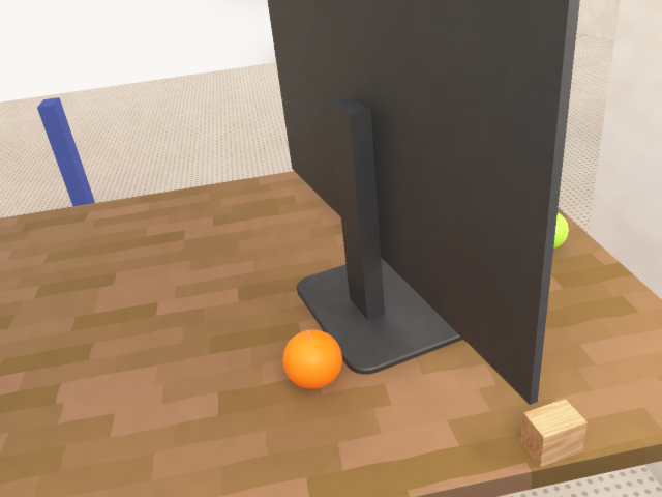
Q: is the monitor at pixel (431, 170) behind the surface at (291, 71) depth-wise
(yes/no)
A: no
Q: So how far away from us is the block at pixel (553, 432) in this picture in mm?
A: 542 mm
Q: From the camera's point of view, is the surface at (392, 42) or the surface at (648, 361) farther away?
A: the surface at (648, 361)
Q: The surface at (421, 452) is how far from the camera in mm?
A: 588 mm
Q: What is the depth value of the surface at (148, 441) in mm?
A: 637 mm
